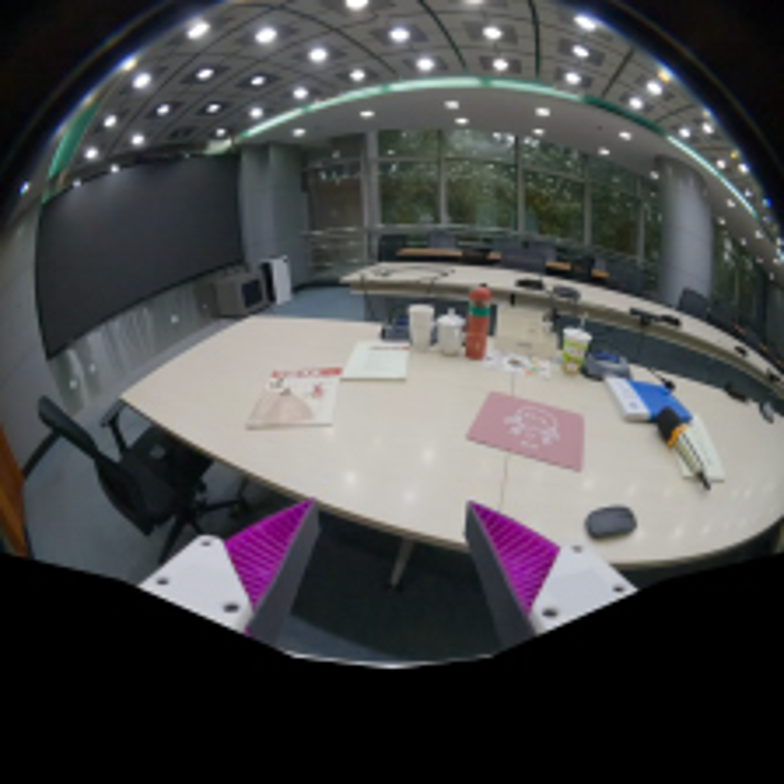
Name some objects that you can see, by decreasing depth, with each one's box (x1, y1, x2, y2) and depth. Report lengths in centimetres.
- black office chair: [378, 234, 406, 262]; 451.5 cm
- black office chair: [430, 231, 458, 248]; 420.7 cm
- black office chair: [462, 248, 490, 266]; 280.1 cm
- black office chair: [497, 238, 546, 276]; 277.6 cm
- black office chair: [606, 262, 644, 298]; 258.9 cm
- black office chair: [570, 256, 595, 284]; 256.4 cm
- white cup: [410, 304, 434, 350]; 93.6 cm
- white cup: [438, 308, 466, 357]; 91.4 cm
- red bottle: [466, 287, 490, 360]; 85.0 cm
- magazine: [245, 368, 343, 430]; 78.1 cm
- green and white cup: [564, 329, 592, 374]; 77.5 cm
- pink mouse pad: [469, 392, 584, 472]; 62.4 cm
- black computer mouse: [584, 508, 637, 539]; 37.9 cm

